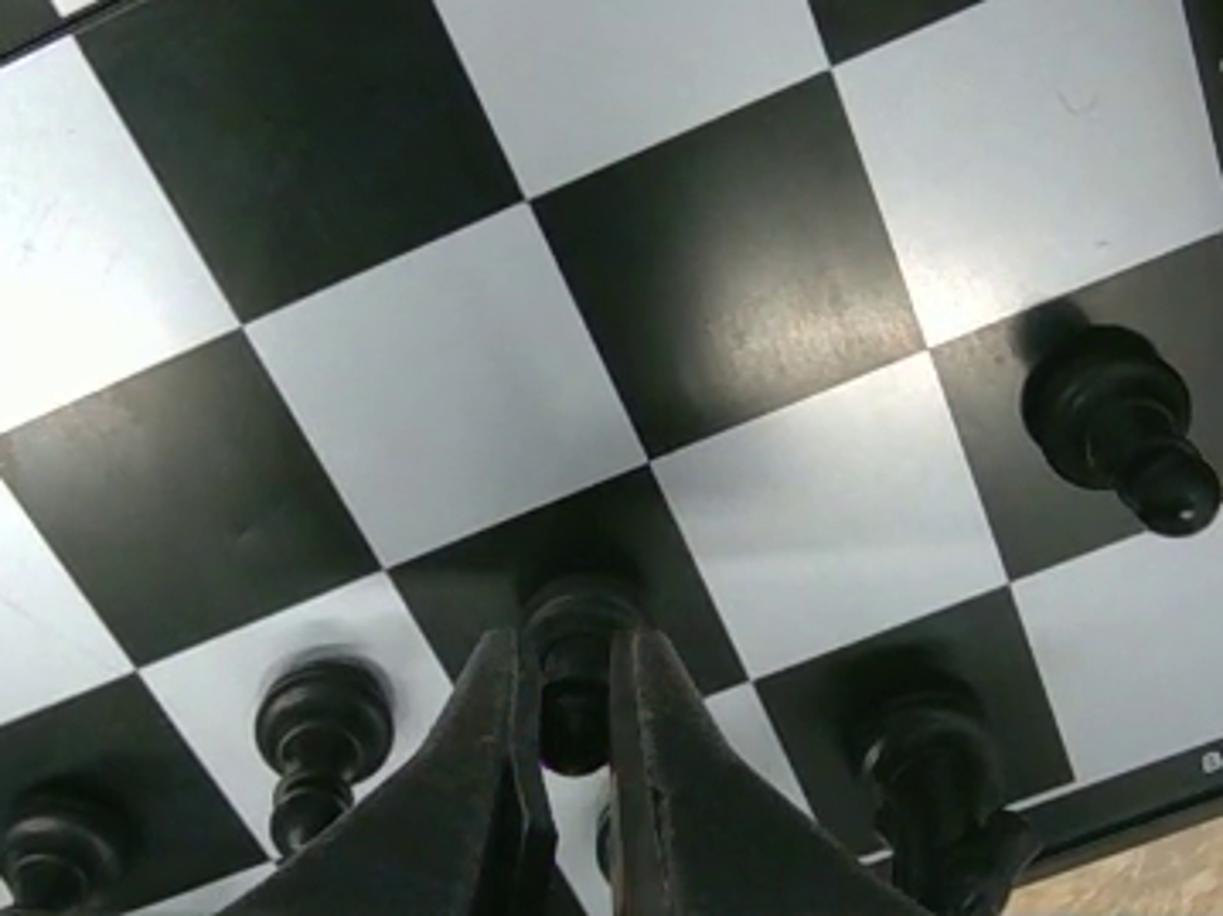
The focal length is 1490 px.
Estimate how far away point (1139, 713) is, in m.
0.18
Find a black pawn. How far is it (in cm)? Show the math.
Position in the image: (1102, 406)
Opposite edges: (1085, 484), (1184, 386)
Span in the image = √((1184 - 1085)² + (484 - 386)²) = 139 px
Real span ≈ 1.5 cm
Depth = focal length × real span / span in the image = 1490 × 1.5 / 139 = 16.1 cm
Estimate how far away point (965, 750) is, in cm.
17.0
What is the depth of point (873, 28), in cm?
13.8
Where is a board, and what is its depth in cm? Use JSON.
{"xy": [39, 178], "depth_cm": 14.1}
